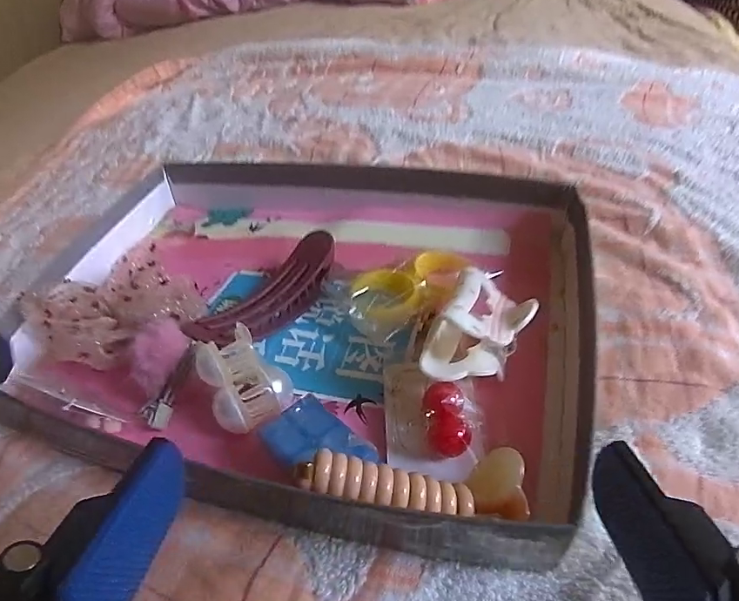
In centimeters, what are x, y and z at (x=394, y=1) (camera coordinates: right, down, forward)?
(5.0, -65.2, 103.7)

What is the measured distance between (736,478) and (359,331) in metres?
0.196

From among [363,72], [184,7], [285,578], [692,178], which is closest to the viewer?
[285,578]

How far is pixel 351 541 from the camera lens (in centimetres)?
19.0

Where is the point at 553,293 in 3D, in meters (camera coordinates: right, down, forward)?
(0.102, -0.004, 0.285)

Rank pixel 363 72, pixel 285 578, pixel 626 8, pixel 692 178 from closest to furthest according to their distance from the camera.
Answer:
1. pixel 285 578
2. pixel 692 178
3. pixel 363 72
4. pixel 626 8

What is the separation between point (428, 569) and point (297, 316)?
0.494 feet

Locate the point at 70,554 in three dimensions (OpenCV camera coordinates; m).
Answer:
(-0.048, 0.041, 0.069)

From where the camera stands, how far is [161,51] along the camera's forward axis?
0.991 m

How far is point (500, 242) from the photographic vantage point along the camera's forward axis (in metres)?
0.323

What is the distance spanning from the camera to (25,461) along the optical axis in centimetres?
22.4

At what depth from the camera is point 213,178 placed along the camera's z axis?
37.8 centimetres

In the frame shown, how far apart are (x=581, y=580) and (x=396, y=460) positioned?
8.8cm

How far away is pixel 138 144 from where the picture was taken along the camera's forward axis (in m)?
0.522

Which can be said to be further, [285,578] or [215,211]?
[215,211]

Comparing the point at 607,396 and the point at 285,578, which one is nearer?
the point at 285,578

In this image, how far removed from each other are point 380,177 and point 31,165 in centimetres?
48.2

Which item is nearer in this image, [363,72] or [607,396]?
[607,396]

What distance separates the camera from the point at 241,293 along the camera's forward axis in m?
0.307

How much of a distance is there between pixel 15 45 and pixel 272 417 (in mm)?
2852

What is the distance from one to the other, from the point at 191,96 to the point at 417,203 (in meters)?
0.434

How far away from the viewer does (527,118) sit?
48.3cm

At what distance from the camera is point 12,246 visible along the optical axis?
0.395 m
